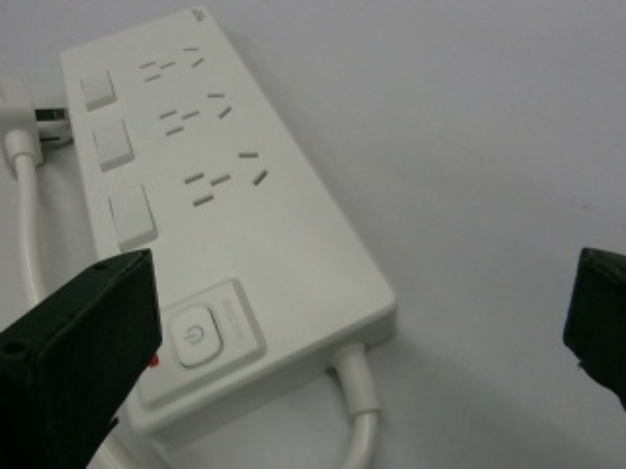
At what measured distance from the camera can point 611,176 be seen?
177 mm

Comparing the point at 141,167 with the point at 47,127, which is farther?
the point at 47,127

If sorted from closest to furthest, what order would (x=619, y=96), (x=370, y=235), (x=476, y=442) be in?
(x=476, y=442) < (x=370, y=235) < (x=619, y=96)

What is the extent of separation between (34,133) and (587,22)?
0.303 m

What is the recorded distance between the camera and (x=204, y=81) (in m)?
0.203

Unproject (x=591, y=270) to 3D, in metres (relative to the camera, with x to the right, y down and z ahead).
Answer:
(0.053, 0.007, 0.079)

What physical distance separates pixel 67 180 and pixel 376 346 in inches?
6.64

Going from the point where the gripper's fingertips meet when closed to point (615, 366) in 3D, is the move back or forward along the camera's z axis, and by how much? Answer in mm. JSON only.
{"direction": "back", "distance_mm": 36}

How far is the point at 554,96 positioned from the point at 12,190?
27.2cm

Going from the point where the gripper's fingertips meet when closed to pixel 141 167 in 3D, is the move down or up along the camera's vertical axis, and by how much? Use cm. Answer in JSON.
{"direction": "up", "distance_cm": 3.6}

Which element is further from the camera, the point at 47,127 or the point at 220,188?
the point at 47,127

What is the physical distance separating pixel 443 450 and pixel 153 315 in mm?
94

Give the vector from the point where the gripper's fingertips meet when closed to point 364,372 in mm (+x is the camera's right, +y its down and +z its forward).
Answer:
(5, 34, 19)

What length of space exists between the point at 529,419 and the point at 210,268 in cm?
11.2

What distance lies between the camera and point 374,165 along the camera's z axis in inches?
7.67

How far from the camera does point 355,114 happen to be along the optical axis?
216 mm

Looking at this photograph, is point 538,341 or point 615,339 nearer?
point 615,339

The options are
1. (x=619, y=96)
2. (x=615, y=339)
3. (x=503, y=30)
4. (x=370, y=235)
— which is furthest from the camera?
(x=503, y=30)

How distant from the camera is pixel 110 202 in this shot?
0.164m

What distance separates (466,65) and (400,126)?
2.38 inches

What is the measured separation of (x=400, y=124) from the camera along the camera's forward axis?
20.8cm

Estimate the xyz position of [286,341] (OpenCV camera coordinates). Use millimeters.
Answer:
(-8, 32, 126)

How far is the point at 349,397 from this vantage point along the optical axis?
128 mm

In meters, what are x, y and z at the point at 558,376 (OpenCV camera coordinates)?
(0.080, 0.046, 0.135)

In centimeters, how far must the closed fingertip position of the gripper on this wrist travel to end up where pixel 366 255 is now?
2.8

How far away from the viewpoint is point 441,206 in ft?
0.583

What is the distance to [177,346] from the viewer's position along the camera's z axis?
0.412 feet
